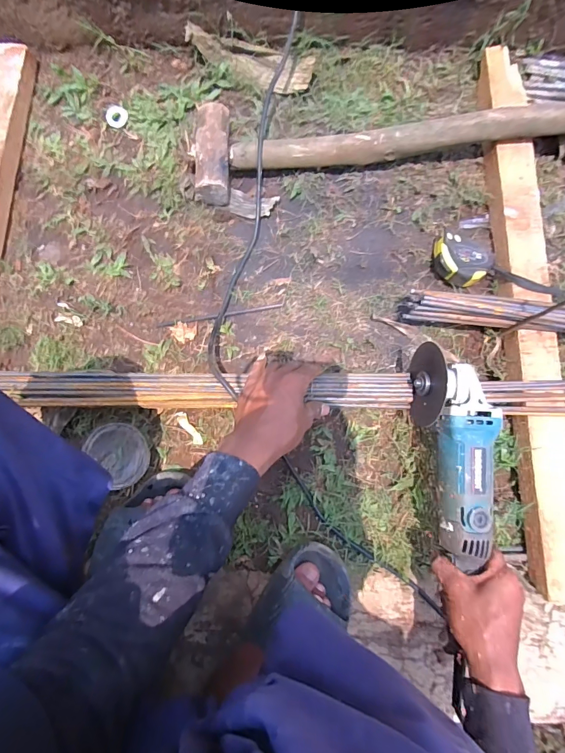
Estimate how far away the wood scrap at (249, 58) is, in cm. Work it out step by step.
Edges: (184, 40), (312, 75)
Actual size: about 20.4 cm
Apparent size = sqrt((312 - 184)^2 + (75 - 40)^2) = 133 px
Focal length: about 380 px
Depth = focal length * actual size / apparent size = 380 * 20.4 / 133 = 58.3 cm
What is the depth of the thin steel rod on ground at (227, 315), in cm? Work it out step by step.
Edges: (158, 325), (282, 306)
Actual size: about 18.4 cm
Apparent size = sqrt((282 - 158)^2 + (325 - 306)^2) = 125 px
Depth = focal length * actual size / apparent size = 380 * 18.4 / 125 = 55.9 cm
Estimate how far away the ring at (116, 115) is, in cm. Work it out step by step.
Edges: (116, 105), (116, 129)
Actual size: about 3.9 cm
Apparent size = 129 - 105 = 24 px
Depth = focal length * actual size / apparent size = 380 * 3.9 / 24 = 61.8 cm
